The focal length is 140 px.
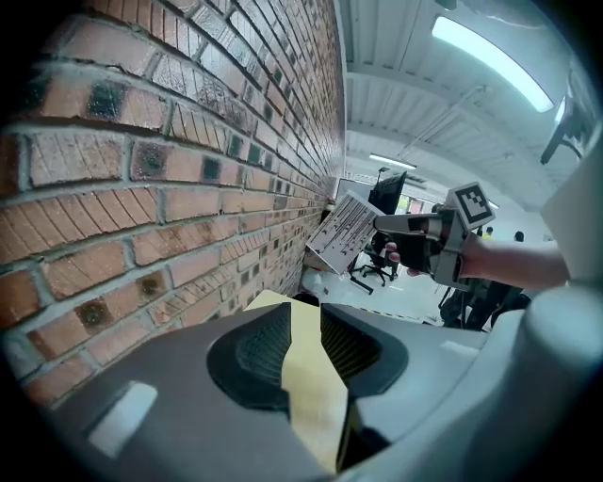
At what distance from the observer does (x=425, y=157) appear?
2537mm

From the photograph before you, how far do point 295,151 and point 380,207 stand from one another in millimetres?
1573

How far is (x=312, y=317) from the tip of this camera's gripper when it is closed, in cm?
46.0

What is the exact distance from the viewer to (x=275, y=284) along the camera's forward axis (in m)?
0.755

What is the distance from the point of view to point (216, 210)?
0.854 feet

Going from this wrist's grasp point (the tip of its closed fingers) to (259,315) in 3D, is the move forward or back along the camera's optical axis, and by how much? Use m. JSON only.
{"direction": "back", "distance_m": 0.025}

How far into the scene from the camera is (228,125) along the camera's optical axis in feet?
0.702

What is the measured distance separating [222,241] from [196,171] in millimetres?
163

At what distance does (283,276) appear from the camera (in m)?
0.854

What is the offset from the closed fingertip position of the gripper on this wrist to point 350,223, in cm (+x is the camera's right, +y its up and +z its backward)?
(7.8, 7.6, -14.7)

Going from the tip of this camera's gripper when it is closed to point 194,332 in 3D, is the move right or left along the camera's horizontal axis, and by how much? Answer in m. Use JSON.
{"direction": "left", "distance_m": 0.066}

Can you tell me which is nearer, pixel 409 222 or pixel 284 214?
pixel 409 222

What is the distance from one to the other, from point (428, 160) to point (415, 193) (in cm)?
159.1

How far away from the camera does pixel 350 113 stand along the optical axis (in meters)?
2.136

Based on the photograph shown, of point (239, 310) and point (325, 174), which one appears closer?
point (239, 310)

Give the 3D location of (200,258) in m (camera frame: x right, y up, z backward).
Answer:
(-0.206, -0.046, -0.247)

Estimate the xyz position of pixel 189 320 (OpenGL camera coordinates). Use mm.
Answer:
(-246, -185, -233)

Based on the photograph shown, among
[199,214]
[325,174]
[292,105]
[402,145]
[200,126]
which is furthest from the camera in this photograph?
[402,145]

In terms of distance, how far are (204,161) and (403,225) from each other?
1.123ft

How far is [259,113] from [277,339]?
0.427 m

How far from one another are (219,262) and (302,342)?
343 millimetres

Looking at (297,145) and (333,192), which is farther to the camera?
(333,192)

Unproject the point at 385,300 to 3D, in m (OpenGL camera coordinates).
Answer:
(1.216, -0.967, -1.833)

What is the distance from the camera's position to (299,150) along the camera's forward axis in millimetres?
575

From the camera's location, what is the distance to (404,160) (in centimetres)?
314.4

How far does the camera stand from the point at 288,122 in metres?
0.416

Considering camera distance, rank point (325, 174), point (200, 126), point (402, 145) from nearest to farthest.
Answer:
point (200, 126)
point (325, 174)
point (402, 145)
